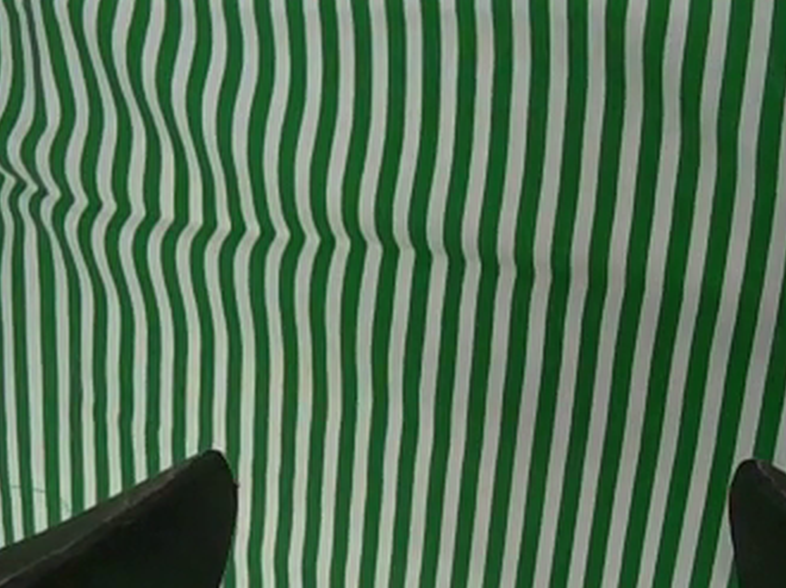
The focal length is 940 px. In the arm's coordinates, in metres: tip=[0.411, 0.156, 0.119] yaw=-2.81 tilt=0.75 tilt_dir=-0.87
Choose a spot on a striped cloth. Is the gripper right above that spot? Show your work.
Striped cloth: at (487, 251)
Spot straight below the gripper: (618, 368)
Offset right in the image ≈ -0.035 m
Offset up in the image ≈ 0.029 m
Image right, in the arm's axes = (cos(yaw), sin(yaw)) = (cos(-2.81), sin(-2.81)) = (-0.946, -0.326)
Image up, in the arm's axes = (-sin(yaw), cos(yaw)) = (0.326, -0.946)
Move = offset right × image right + offset up × image up = -0.035 × (-0.946, -0.326) + 0.029 × (0.326, -0.946) = (0.043, -0.016) m
Target = tip + move = (0.411, 0.156) + (0.043, -0.016) = (0.454, 0.140) m
Length of the move = √(0.043² + (-0.016)²) = 0.046 m
Lined up (within 0.02 m)? 0.046 ≥ 0.02, so no
